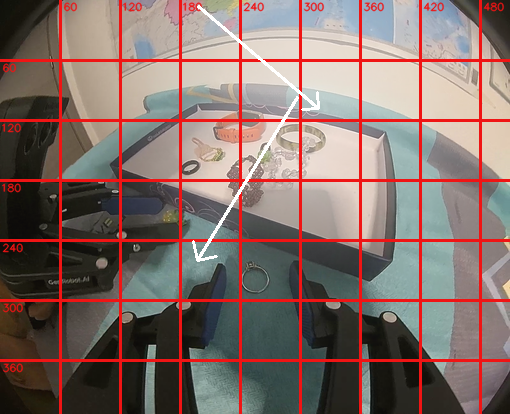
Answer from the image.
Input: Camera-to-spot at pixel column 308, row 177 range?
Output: 181 mm
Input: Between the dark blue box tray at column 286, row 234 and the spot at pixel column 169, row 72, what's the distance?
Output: 513 mm
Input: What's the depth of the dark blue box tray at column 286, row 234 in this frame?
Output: 117 mm
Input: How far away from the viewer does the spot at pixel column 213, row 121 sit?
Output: 272 mm
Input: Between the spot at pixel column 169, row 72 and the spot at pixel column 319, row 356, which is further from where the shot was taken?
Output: the spot at pixel column 169, row 72
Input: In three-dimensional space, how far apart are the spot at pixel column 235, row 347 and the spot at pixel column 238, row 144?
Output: 215 mm
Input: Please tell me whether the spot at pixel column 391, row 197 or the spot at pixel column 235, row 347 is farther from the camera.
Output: the spot at pixel column 391, row 197
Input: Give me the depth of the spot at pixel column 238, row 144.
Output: 229 mm
